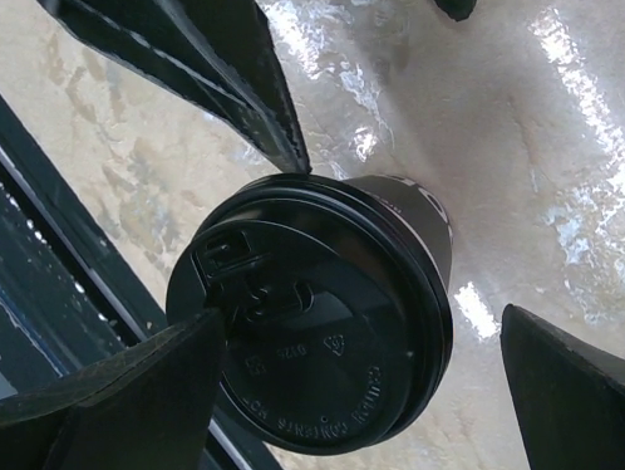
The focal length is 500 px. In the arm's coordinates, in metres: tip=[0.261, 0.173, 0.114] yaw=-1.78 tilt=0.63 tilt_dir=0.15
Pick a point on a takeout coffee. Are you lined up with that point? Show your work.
Takeout coffee: pixel (319, 339)
Where the gripper would land if it went straight down: (362, 317)
Offset right in the image ≈ -0.011 m
Offset up in the image ≈ -0.003 m
Image right, in the arm's axes = (cos(yaw), sin(yaw)) = (cos(-1.78), sin(-1.78)) = (-0.208, -0.978)
Image up, in the arm's axes = (-sin(yaw), cos(yaw)) = (0.978, -0.208)
Move = offset right · image right + offset up · image up = -0.011 · (-0.208, -0.978) + (-0.003) · (0.978, -0.208) = (-0.001, 0.011) m
Goal = tip + move = (0.261, 0.173) + (-0.001, 0.011) = (0.260, 0.184) m
Distance to move = √((-0.001)² + 0.011²) = 0.011 m
Lined up (within 0.02 m)? 0.011 < 0.02, so yes
